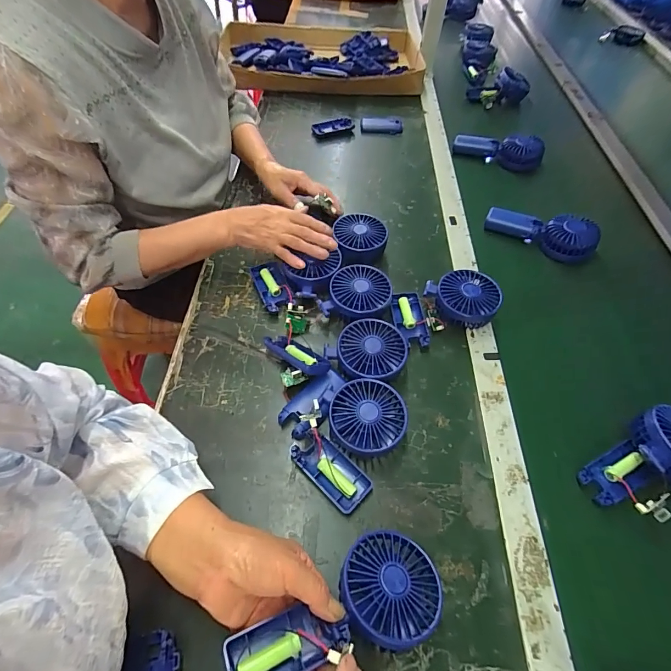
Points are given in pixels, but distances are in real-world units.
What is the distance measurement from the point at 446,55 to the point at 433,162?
686 mm

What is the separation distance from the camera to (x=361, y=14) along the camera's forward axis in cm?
125.4

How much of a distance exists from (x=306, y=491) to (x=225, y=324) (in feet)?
0.84

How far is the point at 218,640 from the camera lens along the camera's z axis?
13.59 inches

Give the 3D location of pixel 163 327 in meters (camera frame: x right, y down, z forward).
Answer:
(-0.353, -0.016, 0.786)

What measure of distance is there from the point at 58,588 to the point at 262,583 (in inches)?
5.34

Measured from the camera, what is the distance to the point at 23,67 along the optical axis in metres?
0.38

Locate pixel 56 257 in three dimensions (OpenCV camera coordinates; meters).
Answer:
(-0.367, -0.102, 0.505)

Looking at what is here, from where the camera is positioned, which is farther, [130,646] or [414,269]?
[414,269]

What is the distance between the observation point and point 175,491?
0.33 m

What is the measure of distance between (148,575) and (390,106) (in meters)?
1.00

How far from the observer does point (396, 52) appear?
1.04 metres

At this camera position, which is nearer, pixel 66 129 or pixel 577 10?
pixel 66 129

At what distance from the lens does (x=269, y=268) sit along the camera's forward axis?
0.59 metres

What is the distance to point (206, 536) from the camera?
1.005 ft

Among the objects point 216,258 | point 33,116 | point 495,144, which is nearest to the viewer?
point 33,116

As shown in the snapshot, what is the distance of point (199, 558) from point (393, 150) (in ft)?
2.55

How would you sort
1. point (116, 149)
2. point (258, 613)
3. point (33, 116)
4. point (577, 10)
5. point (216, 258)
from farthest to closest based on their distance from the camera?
point (577, 10), point (216, 258), point (116, 149), point (33, 116), point (258, 613)

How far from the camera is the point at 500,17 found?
1.41 metres

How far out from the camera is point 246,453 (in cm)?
44.2

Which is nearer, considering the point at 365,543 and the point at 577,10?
the point at 365,543

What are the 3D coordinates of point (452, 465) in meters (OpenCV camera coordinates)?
(0.134, 0.149, 0.440)

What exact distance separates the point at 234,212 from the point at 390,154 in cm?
39.1
